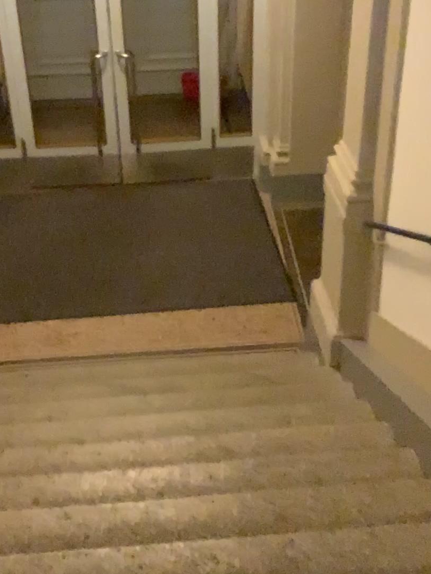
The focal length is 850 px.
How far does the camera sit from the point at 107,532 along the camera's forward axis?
304cm

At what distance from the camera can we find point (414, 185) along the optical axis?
3834 millimetres

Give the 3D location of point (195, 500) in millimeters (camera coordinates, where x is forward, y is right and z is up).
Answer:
(3290, -79, -805)

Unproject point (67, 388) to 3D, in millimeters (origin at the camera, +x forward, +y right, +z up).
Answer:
(4857, -839, -574)

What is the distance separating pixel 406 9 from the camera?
3716 mm

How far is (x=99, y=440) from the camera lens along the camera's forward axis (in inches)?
157

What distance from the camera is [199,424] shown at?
13.8ft

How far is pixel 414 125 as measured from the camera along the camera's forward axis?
12.4 ft

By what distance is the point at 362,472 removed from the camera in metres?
3.45

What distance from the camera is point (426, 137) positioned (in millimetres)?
3631

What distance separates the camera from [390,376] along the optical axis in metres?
4.30
